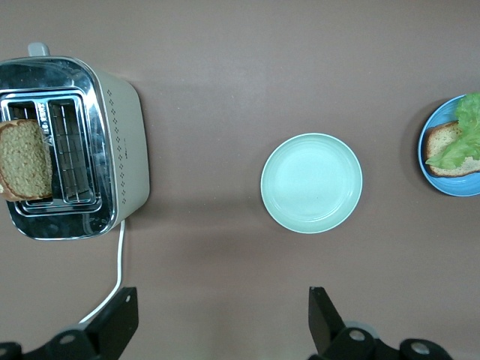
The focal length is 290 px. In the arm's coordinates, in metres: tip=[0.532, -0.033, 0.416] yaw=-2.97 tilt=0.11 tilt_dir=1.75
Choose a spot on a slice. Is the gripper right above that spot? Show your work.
Slice: at (25, 163)
Spot straight below the gripper: (237, 172)
Error right in the picture ~ -0.274 m
Error up in the picture ~ 0.049 m
Picture right, in the arm's axes = (cos(yaw), sin(yaw)) = (cos(-2.97), sin(-2.97)) = (-0.985, -0.171)
Picture up, in the arm's axes = (-sin(yaw), cos(yaw)) = (0.171, -0.985)
Move = error right * picture right + error up * picture up = -0.274 * (-0.985, -0.171) + 0.049 * (0.171, -0.985) = (0.278, -0.001) m
New position = tip + move = (0.532, -0.033) + (0.278, -0.001) = (0.810, -0.034) m
Length of the move = sqrt(0.278**2 + (-0.001)**2) = 0.278 m
Lined up (within 0.02 m)? 0.278 >= 0.02, so no
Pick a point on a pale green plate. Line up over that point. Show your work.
Pale green plate: at (310, 185)
Spot straight below the gripper: (237, 172)
Error right in the picture ~ 0.147 m
Error up in the picture ~ -0.028 m
Picture right, in the arm's axes = (cos(yaw), sin(yaw)) = (cos(-2.97), sin(-2.97)) = (-0.985, -0.171)
Picture up, in the arm's axes = (-sin(yaw), cos(yaw)) = (0.171, -0.985)
Move = error right * picture right + error up * picture up = 0.147 * (-0.985, -0.171) + (-0.028) * (0.171, -0.985) = (-0.150, 0.002) m
New position = tip + move = (0.532, -0.033) + (-0.150, 0.002) = (0.382, -0.031) m
Length of the move = sqrt((-0.150)**2 + 0.002**2) = 0.150 m
Lined up already (within 0.02 m)? 0.150 >= 0.02, so no
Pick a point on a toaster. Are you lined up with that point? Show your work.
Toaster: at (85, 109)
Spot straight below the gripper: (237, 172)
Error right in the picture ~ -0.194 m
Error up in the picture ~ 0.118 m
Picture right, in the arm's axes = (cos(yaw), sin(yaw)) = (cos(-2.97), sin(-2.97)) = (-0.985, -0.171)
Picture up, in the arm's axes = (-sin(yaw), cos(yaw)) = (0.171, -0.985)
Move = error right * picture right + error up * picture up = -0.194 * (-0.985, -0.171) + 0.118 * (0.171, -0.985) = (0.211, -0.083) m
New position = tip + move = (0.532, -0.033) + (0.211, -0.083) = (0.743, -0.116) m
Length of the move = sqrt(0.211**2 + (-0.083)**2) = 0.227 m
Lined up (within 0.02 m)? 0.227 >= 0.02, so no
